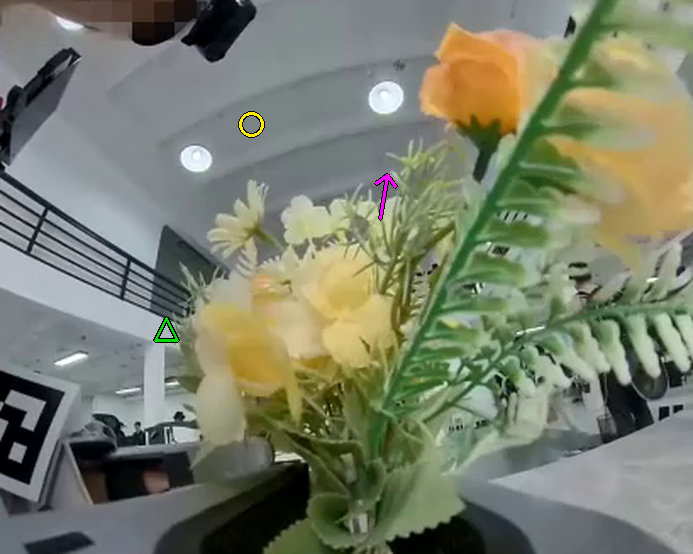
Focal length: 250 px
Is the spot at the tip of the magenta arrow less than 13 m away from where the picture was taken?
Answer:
yep
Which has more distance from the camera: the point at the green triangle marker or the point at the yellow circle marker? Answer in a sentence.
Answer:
Comparing the point at the green triangle marker and the point at the yellow circle marker, the more distant object is the point at the yellow circle marker.
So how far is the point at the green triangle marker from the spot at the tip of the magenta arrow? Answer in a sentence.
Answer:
The Euclidean distance from the point at the green triangle marker to the spot at the tip of the magenta arrow measures 5.48 m.
